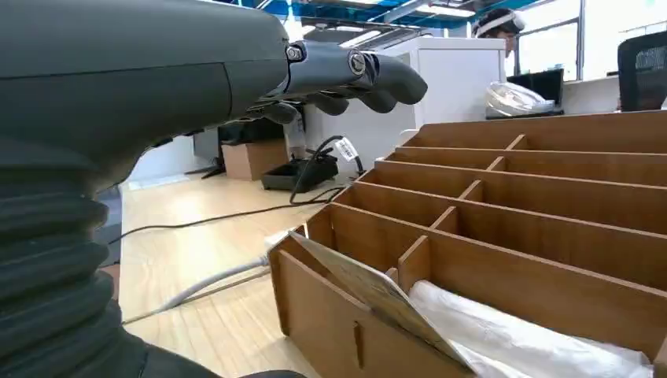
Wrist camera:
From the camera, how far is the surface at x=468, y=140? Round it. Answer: 23 cm.
